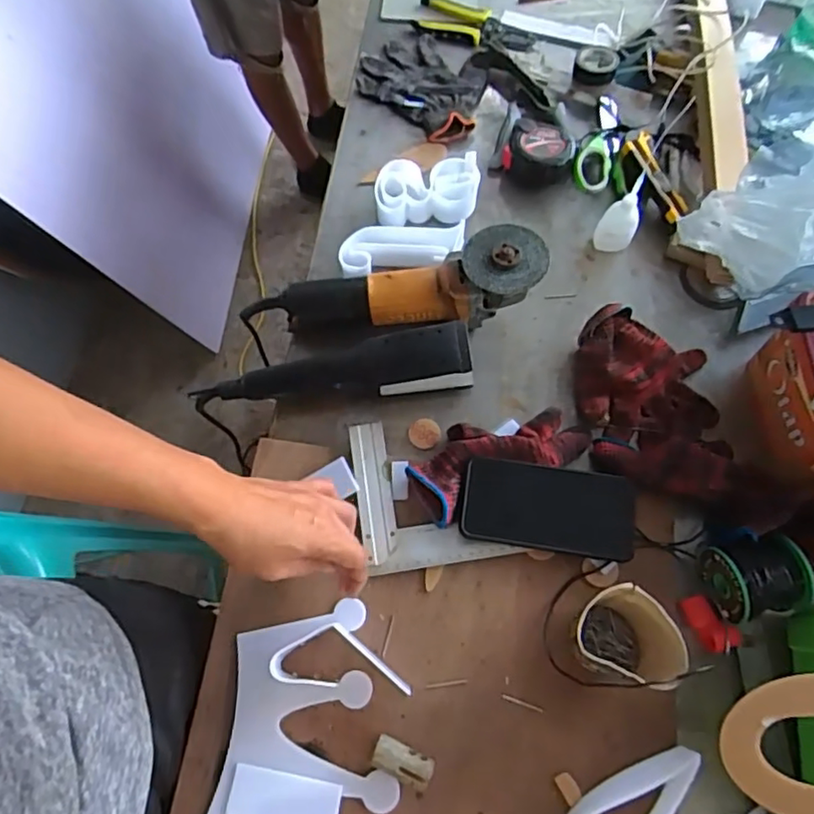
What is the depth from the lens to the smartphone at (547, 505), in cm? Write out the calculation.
Opposite edges: (461, 494), (635, 522)
Real span across the view ~ 16.6 cm
Span in the image = sqrt((635 - 461)**2 + (522 - 494)**2) = 176 px
Focal length ~ 610 px
Distance from the camera = focal length * real span / span in the image = 610 * 16.6 / 176 = 57.5 cm
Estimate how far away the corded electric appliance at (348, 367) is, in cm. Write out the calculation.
Opposite edges: (191, 393), (471, 355)
Real span across the view ~ 29.5 cm
Span in the image = sqrt((471 - 191)**2 + (393 - 355)**2) = 283 px
Distance from the camera = focal length * real span / span in the image = 610 * 29.5 / 283 = 63.6 cm
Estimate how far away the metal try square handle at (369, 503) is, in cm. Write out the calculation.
Opposite edges: (362, 424), (382, 564)
Real span across the view ~ 14.1 cm
Span in the image = sqrt((382 - 362)**2 + (564 - 424)**2) = 141 px
Distance from the camera = focal length * real span / span in the image = 610 * 14.1 / 141 = 61.0 cm
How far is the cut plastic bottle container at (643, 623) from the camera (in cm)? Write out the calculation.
Opposite edges: (574, 638), (684, 638)
Real span across the view ~ 9.3 cm
Span in the image = 684 - 574 = 110 px
Distance from the camera = focal length * real span / span in the image = 610 * 9.3 / 110 = 51.6 cm
